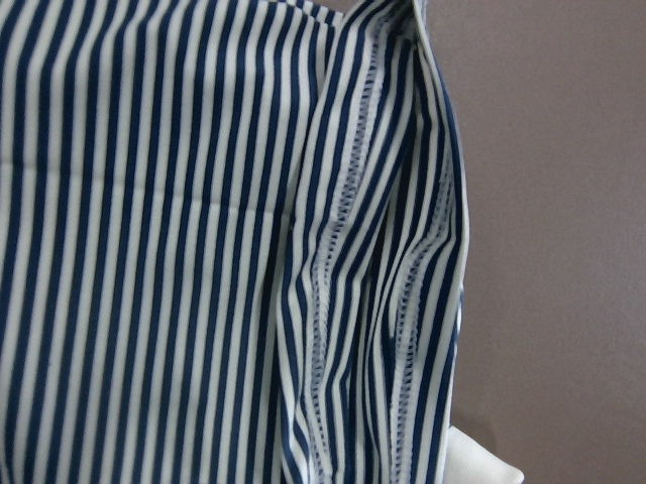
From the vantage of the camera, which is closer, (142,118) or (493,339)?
(142,118)

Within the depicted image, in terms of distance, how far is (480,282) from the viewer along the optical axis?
0.19 m

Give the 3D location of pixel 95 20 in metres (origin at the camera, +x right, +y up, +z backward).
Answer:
(-0.072, 0.069, -0.146)

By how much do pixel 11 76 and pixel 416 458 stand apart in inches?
7.06

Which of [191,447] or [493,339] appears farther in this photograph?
[493,339]

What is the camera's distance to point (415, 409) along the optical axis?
0.16 m

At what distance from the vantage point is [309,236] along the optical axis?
0.16 meters

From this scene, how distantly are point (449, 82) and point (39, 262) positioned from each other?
15.9cm

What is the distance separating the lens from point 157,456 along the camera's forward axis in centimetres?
15.4

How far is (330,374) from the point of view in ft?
0.54

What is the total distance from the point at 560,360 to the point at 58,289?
0.20 meters

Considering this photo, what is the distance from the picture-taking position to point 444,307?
0.16 metres

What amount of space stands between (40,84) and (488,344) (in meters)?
0.18

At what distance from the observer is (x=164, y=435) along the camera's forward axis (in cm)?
15.5

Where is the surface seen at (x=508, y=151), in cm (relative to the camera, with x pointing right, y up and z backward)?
(7.5, 3.6, -19.1)

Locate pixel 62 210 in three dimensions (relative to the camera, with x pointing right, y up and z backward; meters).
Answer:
(-0.082, 0.009, -0.145)

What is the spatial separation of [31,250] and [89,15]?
0.07 meters

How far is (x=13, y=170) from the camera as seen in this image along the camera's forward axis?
0.14 m

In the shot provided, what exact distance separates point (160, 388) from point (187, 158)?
0.08 m

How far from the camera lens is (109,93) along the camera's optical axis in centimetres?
14.7

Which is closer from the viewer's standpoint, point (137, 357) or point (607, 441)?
point (137, 357)
